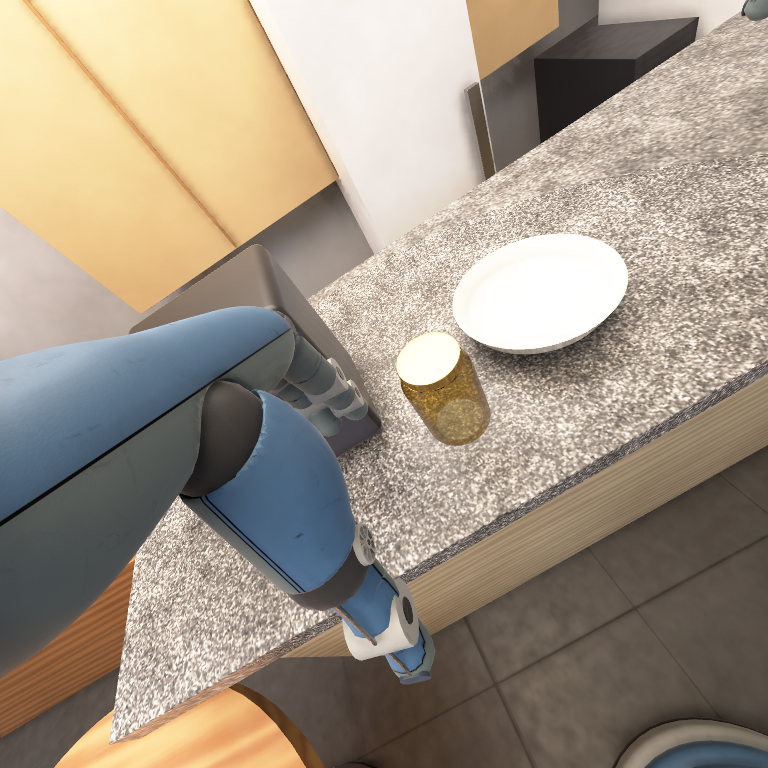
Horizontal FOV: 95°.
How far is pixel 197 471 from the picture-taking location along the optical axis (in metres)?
0.102

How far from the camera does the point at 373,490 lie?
1.798 feet

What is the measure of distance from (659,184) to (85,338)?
235.6 centimetres

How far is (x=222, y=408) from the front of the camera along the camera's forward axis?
0.348 feet

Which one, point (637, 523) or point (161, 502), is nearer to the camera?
point (161, 502)

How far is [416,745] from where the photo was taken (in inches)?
42.24

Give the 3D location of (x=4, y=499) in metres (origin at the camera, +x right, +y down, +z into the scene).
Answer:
(-0.062, 0.019, 0.058)

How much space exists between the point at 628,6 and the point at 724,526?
6.083 feet

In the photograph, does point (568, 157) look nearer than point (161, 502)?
No

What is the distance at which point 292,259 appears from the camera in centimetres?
190.9

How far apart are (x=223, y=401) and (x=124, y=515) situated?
41 mm

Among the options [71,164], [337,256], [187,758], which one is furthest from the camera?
[337,256]

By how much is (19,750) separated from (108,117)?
2.730m

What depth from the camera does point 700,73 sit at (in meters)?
0.799

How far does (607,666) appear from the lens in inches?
39.32

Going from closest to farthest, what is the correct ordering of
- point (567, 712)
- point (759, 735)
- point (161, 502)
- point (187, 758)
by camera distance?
point (161, 502)
point (187, 758)
point (759, 735)
point (567, 712)

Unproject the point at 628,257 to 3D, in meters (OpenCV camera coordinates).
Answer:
(0.416, -0.215, 0.595)

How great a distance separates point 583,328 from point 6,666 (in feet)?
2.020

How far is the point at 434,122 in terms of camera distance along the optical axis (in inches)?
44.80

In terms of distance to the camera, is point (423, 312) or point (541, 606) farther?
point (541, 606)

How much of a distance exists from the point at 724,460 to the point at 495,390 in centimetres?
99.7

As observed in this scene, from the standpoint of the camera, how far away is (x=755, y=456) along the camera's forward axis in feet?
3.685

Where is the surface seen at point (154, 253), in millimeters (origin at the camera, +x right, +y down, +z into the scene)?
(-882, -501, 1343)
